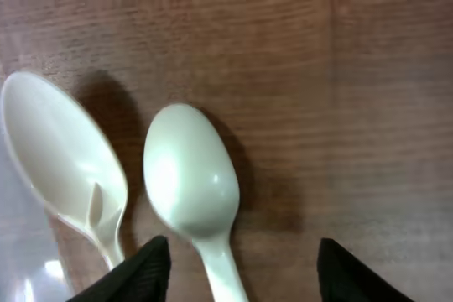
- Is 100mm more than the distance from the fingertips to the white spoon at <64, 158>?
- Yep.
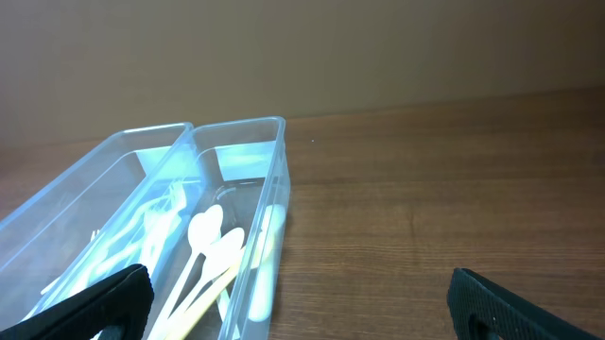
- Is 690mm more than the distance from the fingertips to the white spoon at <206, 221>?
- Yep.
